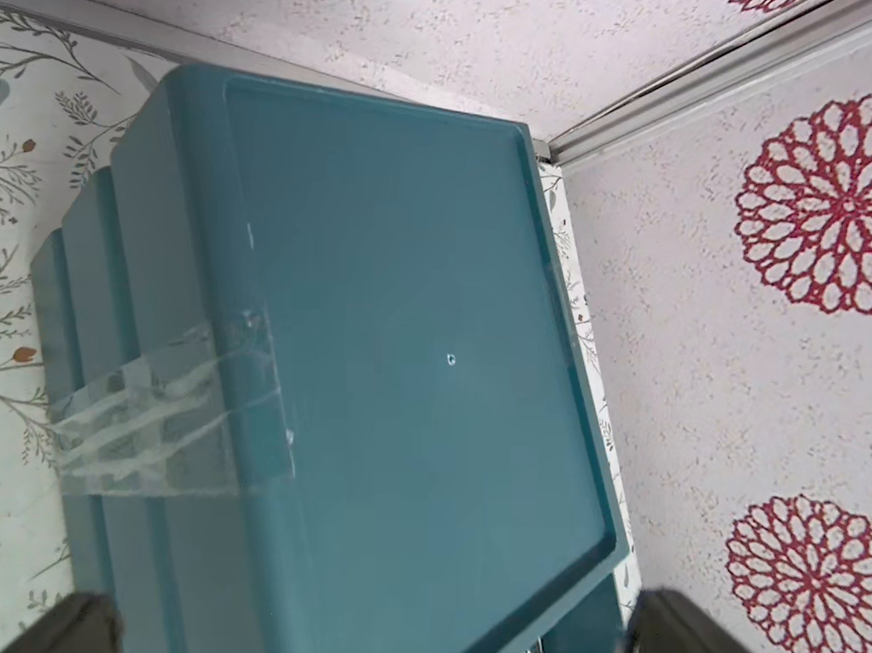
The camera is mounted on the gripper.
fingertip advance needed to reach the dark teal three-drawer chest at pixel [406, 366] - 11.1 cm.
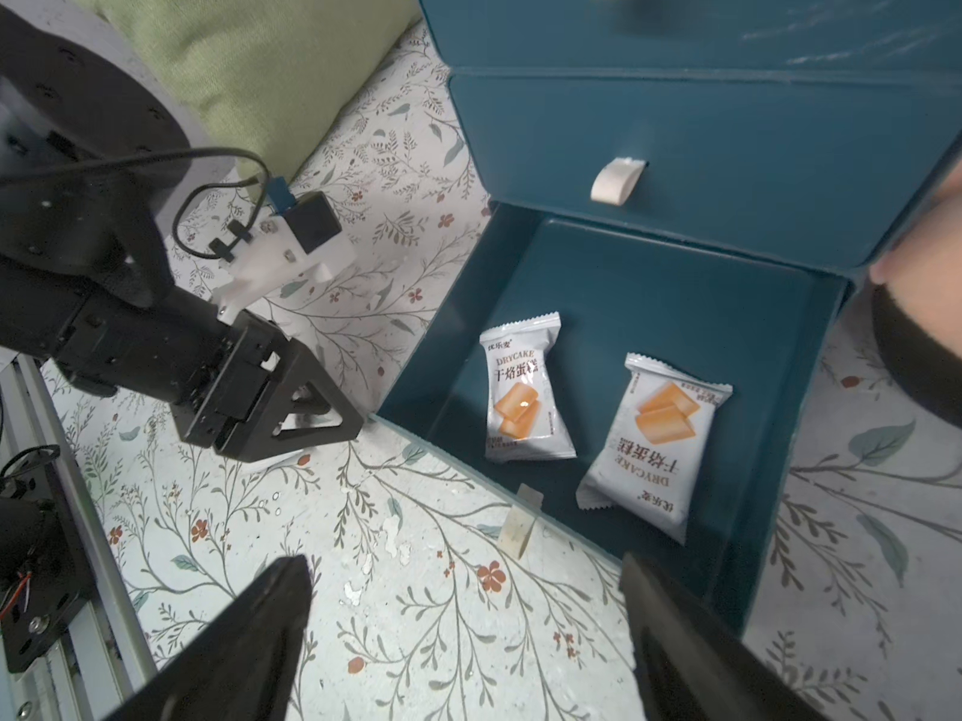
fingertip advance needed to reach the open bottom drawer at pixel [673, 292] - 19.4 cm.
